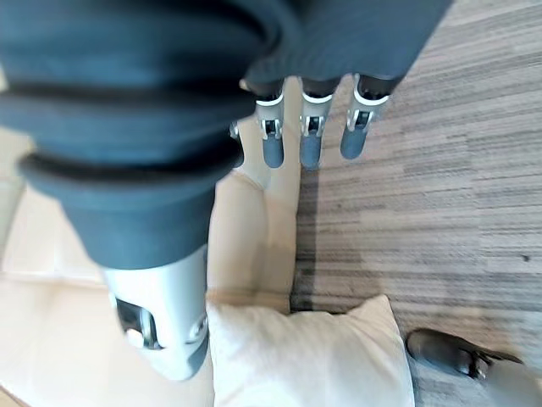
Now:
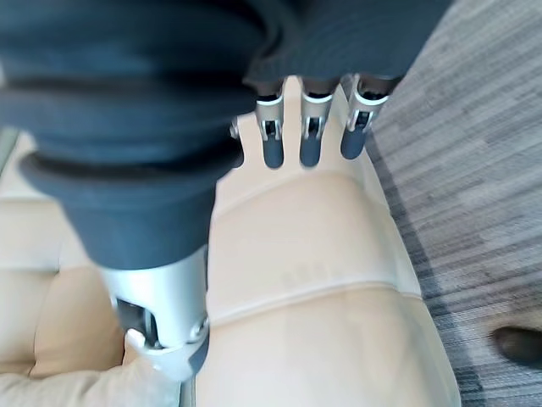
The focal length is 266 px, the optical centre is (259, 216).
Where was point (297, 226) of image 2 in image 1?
hidden
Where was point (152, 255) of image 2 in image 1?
on the gripper
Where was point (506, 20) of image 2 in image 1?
[483, 47]
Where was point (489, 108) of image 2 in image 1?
[422, 138]
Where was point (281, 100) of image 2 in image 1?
on the gripper
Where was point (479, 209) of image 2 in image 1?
[370, 231]
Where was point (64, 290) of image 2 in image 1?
out of view
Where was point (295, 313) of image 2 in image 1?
hidden
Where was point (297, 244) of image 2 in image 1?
hidden
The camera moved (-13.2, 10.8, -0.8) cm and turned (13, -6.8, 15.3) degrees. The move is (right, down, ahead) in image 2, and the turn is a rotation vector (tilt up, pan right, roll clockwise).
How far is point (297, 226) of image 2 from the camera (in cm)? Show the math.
Match in image 1: hidden, so can't triangulate
Estimated depth: about 39.5 cm
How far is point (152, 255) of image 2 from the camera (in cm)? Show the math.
Match in image 1: it moves with the camera, so can't triangulate
Estimated depth: about 7.3 cm
